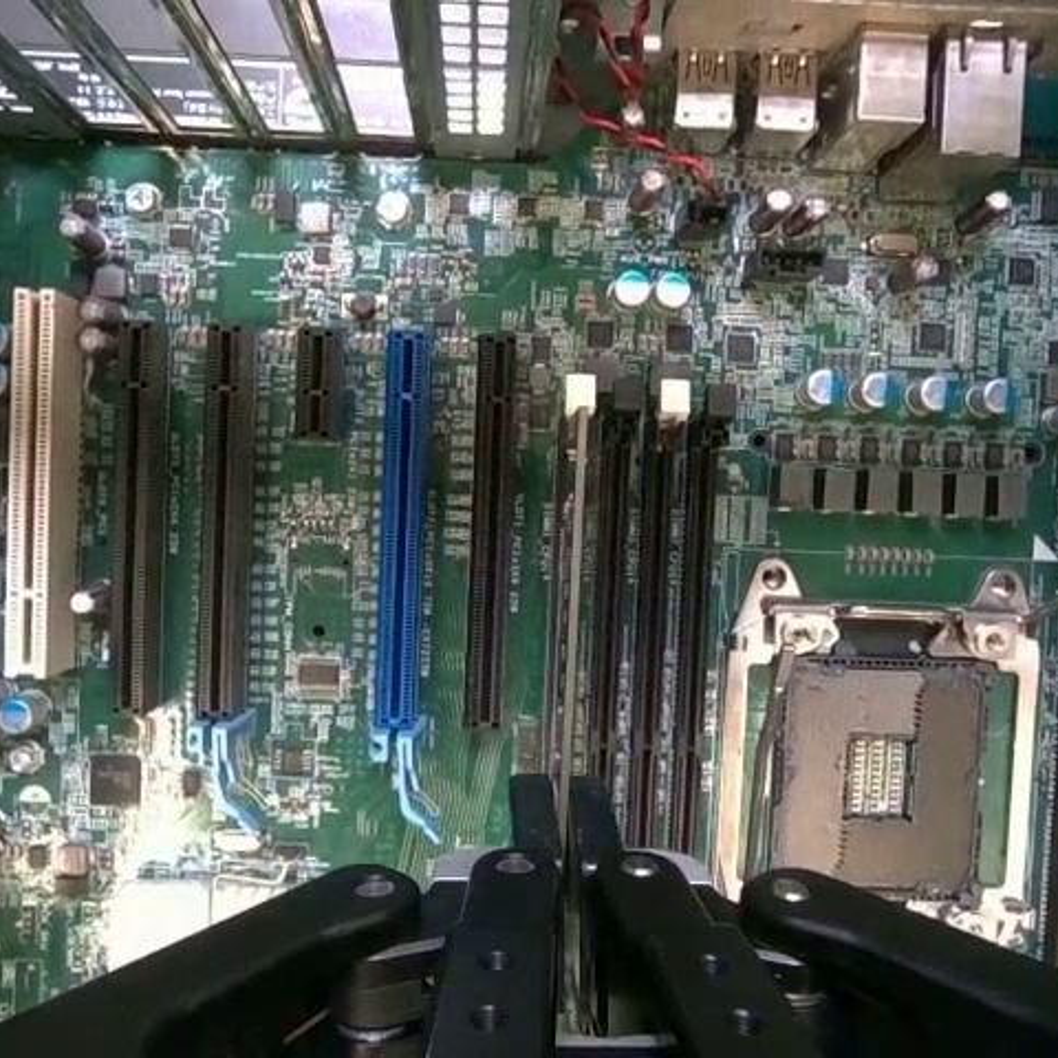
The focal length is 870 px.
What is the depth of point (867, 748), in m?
0.207
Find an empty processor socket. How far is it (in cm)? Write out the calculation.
Location: (882, 761)
Opposite edges: (720, 737), (1032, 749)
Size in pixels = sqrt((1032 - 720)^2 + (749 - 737)^2) = 312 px
Actual size ≈ 7.7 cm
Distance from the camera = focal length * actual size / size in pixels = 870 * 7.7 / 312 = 21.5 cm
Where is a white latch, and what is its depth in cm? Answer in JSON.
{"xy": [580, 397], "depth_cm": 18.6}
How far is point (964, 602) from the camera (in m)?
0.207
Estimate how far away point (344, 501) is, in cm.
20.5
